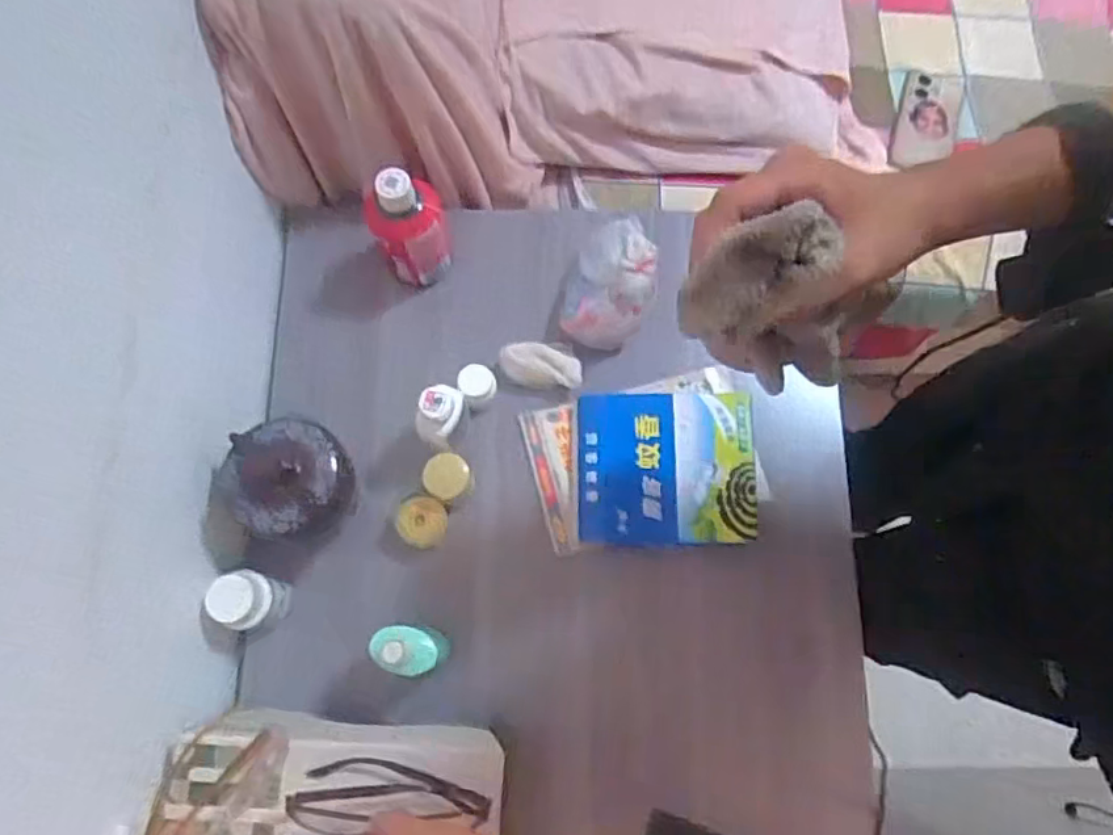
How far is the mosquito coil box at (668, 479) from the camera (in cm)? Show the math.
Edge pixels: (576, 468), (756, 468)
Real size ≈ 16.1 cm
Size in the image = 756 − 576 = 180 px
Focal length ≈ 750 px
Distance = focal length × real size / size in the image = 750 × 16.1 / 180 = 67.1 cm
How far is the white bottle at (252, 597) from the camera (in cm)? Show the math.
Edge pixels: (201, 600), (291, 600)
Real size ≈ 7.2 cm
Size in the image = 291 − 201 = 90 px
Distance = focal length × real size / size in the image = 750 × 7.2 / 90 = 60.0 cm
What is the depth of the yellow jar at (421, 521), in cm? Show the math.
Edge pixels: (421, 493), (421, 549)
Real size ≈ 4.9 cm
Size in the image = 549 − 493 = 56 px
Distance = focal length × real size / size in the image = 750 × 4.9 / 56 = 65.6 cm
